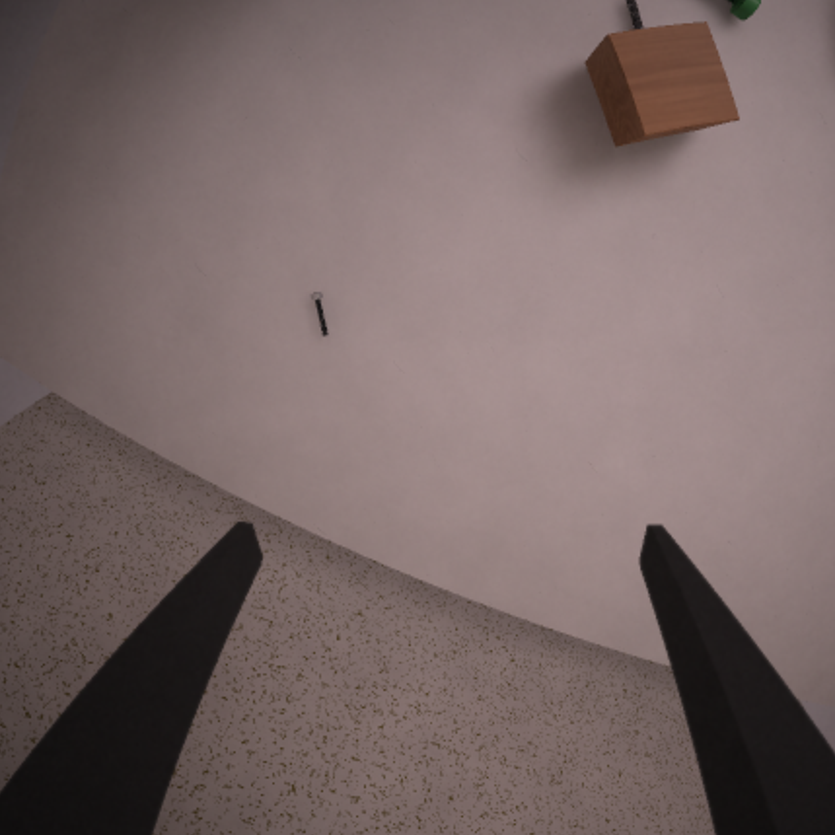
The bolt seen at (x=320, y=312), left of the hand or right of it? Left.
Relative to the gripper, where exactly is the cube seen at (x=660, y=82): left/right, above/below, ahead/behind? 9.3 centimeters to the right; 14.2 centimeters up; 15.4 centimeters forward.
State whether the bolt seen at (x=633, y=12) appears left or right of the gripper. Right.
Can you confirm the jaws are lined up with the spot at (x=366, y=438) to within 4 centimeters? No.
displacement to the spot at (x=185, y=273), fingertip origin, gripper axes 19.1 centimeters to the left; 4.6 centimeters up; 20.7 centimeters forward.
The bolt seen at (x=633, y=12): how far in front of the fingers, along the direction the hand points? Approximately 20.2 centimeters.
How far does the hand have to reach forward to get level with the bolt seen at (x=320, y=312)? Approximately 20.3 centimeters.
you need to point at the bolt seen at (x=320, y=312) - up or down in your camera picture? Up.
